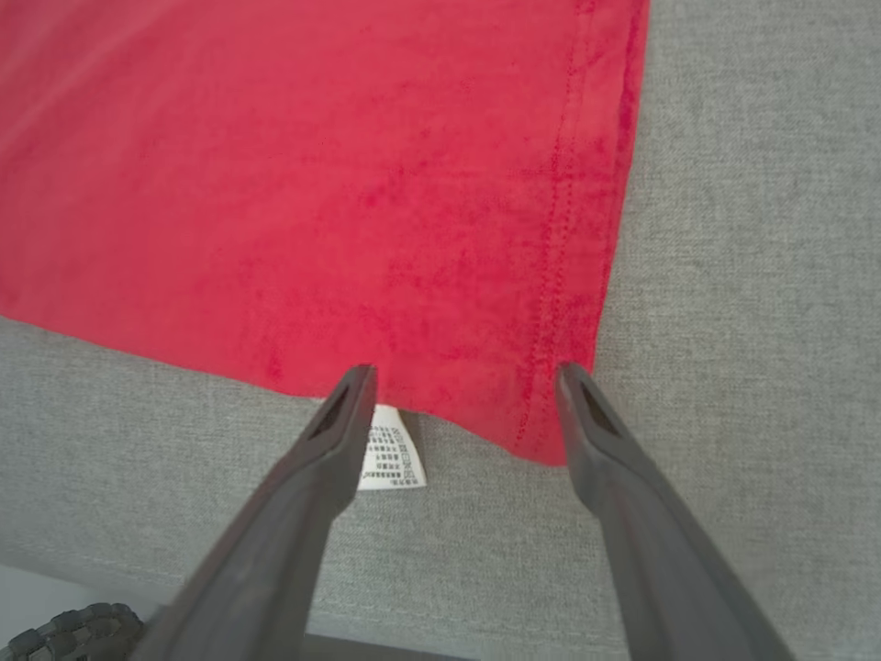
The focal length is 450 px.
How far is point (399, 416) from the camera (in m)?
0.137
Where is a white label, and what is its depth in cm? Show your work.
Location: (392, 451)
Edge pixels: (392, 407), (392, 489)
Span in pixels = 489 - 407 = 82 px
True span ~ 2.4 cm
Depth = focal length * true span / span in pixels = 450 * 2.4 / 82 = 13.2 cm
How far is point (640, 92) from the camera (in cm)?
13.4
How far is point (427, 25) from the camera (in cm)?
15.1
